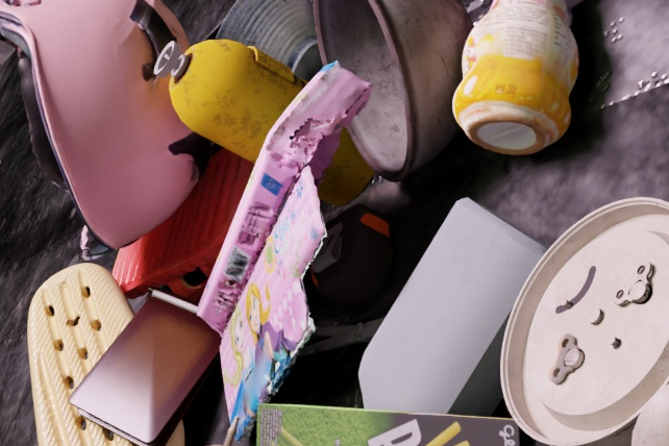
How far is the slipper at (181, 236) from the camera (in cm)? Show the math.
Edges: (224, 149), (163, 291)
Actual span parallel to the image plane ≈ 13.0 cm
Span in the image = √((224 - 163)² + (291 - 149)²) = 155 px
Focal length ≈ 960 px
Depth = focal length × actual span / span in the image = 960 × 13.0 / 155 = 80.5 cm
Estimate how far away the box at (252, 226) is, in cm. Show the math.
Edges: (370, 83), (223, 377)
Actual span parallel to the image plane ≈ 20.7 cm
Span in the image = √((370 - 223)² + (377 - 83)²) = 329 px
Depth = focal length × actual span / span in the image = 960 × 20.7 / 329 = 60.4 cm
